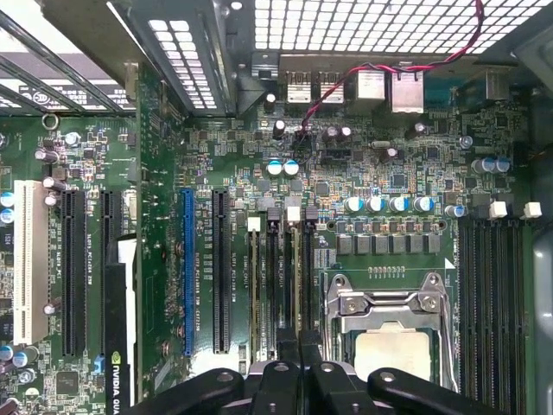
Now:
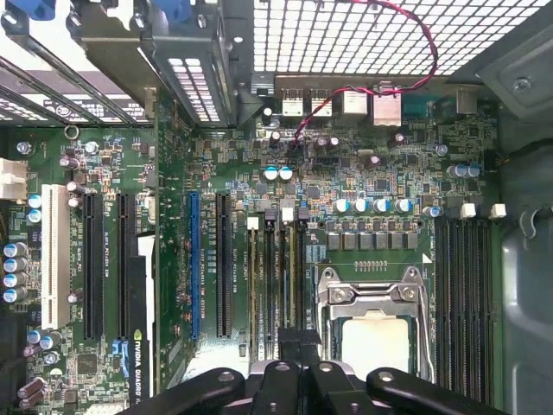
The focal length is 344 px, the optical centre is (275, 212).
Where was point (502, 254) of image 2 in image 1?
[534, 259]
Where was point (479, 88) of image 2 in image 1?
[512, 70]
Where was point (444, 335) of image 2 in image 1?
[469, 350]
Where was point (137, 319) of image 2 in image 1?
[116, 338]
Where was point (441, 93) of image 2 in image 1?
[467, 77]
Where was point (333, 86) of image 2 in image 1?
[346, 67]
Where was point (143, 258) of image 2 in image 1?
[123, 265]
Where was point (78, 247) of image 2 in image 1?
[57, 251]
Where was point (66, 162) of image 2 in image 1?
[42, 155]
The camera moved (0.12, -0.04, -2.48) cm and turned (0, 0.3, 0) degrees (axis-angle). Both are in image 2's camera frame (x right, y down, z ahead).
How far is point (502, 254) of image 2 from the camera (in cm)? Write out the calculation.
Match in image 1: (534, 259)
Lens distortion: small
Corrected for the turn = (534, 259) rotated by (0, -0.3, 0) degrees = (531, 259)
Shift in x = 531 - 502 = 29 px
Pixels from centre = 531 - 275 = 256 px
Depth = (focal length * move right - pixels from centre * move ahead) / shift = (344 * 0.12 - 256 * (-2.48)) / 29 = (41.28 - (-634.88)) / 29 = 676.16 / 29 = 23.3 cm
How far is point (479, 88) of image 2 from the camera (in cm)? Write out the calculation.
Match in image 1: (512, 70)
Lens distortion: small
Corrected for the turn = (512, 70) rotated by (0, -0.3, 0) degrees = (509, 71)
Shift in x = 509 - 479 = 30 px
Pixels from centre = 509 - 275 = 234 px
Depth = (focal length * move right - pixels from centre * move ahead) / shift = (344 * 0.12 - 234 * (-2.48)) / 30 = (41.28 - (-580.32)) / 30 = 621.6 / 30 = 20.7 cm
